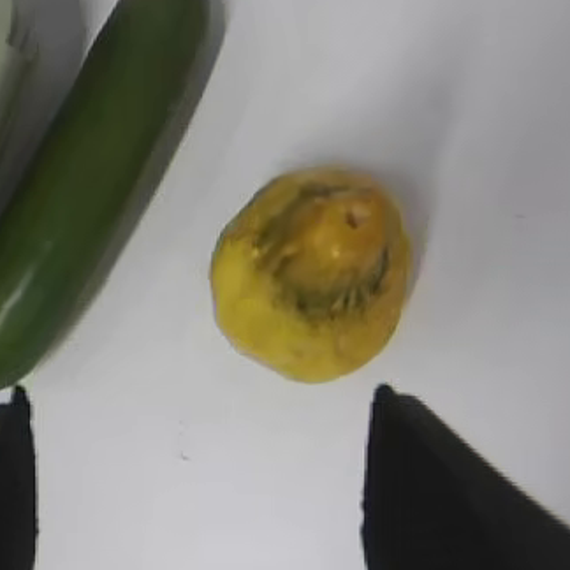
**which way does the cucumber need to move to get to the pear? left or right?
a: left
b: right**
b: right

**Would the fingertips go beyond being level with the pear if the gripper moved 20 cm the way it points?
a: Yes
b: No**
a: Yes

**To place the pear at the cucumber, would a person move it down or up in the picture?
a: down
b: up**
b: up

